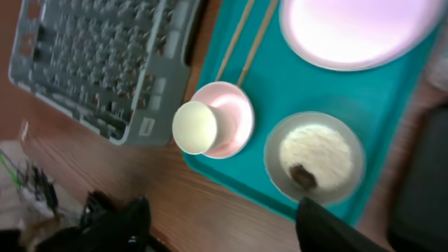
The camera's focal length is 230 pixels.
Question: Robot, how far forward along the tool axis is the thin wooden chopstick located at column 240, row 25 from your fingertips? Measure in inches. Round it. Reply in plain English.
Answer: The axial distance from the jaws to the thin wooden chopstick located at column 240, row 25 is 14 inches.

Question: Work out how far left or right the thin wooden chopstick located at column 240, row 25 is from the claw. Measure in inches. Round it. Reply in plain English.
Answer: Centering the tool tip on the thin wooden chopstick located at column 240, row 25 calls for a sideways translation of 1 inch to the right.

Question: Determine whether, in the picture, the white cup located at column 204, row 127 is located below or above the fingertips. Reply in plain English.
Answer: In the picture, the white cup located at column 204, row 127 is above the fingertips.

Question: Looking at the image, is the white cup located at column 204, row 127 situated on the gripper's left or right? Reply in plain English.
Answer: To grasp the white cup located at column 204, row 127, the jaws have to slide left.

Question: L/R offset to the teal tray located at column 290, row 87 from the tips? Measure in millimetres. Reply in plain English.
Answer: The off-center distance of the teal tray located at column 290, row 87 from the gripper centerline is 103 millimetres to the right.

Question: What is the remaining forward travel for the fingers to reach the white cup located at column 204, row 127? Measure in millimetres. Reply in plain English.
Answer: For the fingertips to be even with the white cup located at column 204, row 127, the arm must advance 218 millimetres.

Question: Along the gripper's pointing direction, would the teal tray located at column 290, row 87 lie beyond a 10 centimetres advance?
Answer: Yes

